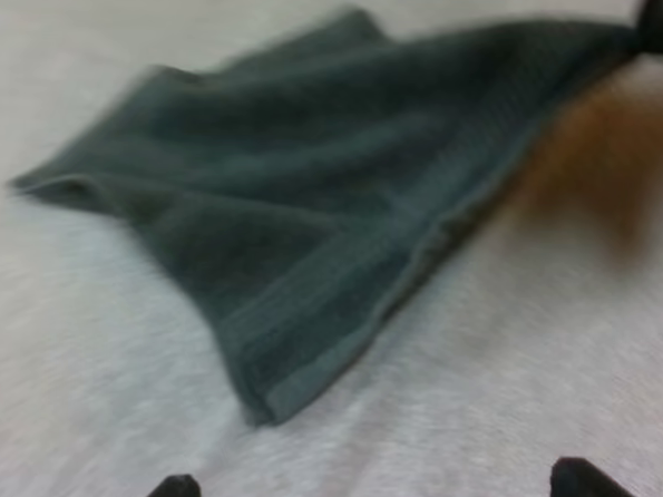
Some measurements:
Along the camera's viewing axis, the dark grey-green towel near (304, 178) is thirty-eight centimetres out.
The surface at (77, 42) and the surface at (389, 275) differ in depth, and the closer of them is the surface at (389, 275).
The surface at (249, 412) sits thirty-four centimetres from the camera.
In camera coordinates, the surface at (125, 275) has a depth of thirty-nine centimetres.
The surface at (244, 302) is at a depth of thirty-six centimetres.
